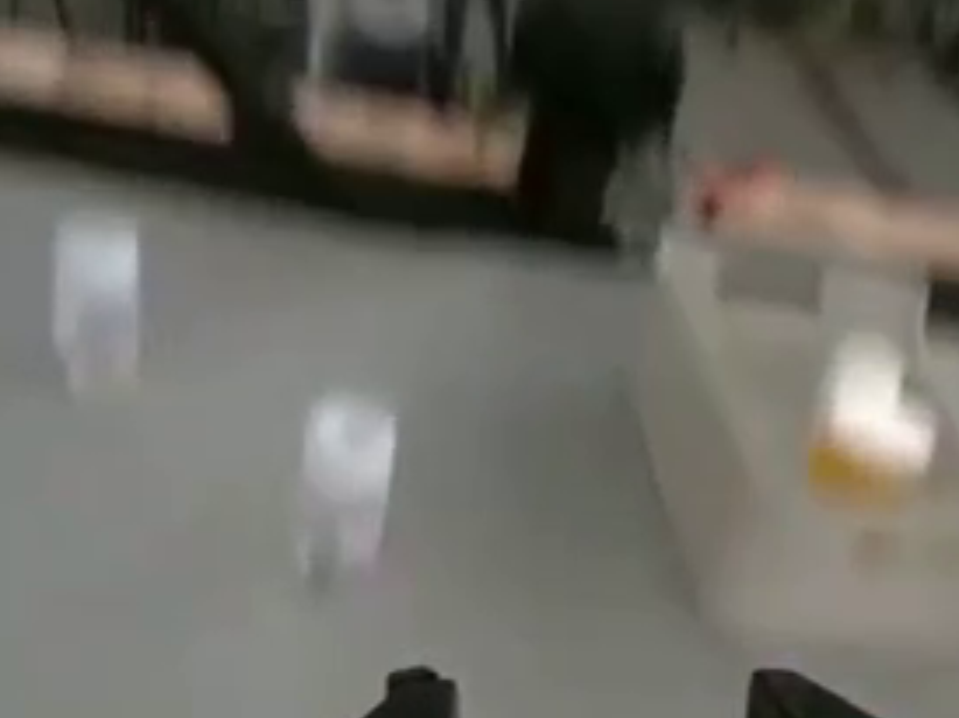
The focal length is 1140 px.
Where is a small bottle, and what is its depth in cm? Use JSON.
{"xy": [355, 425], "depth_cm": 39.5}
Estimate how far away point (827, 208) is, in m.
0.795
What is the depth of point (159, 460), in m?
0.449
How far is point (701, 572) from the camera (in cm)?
45.1
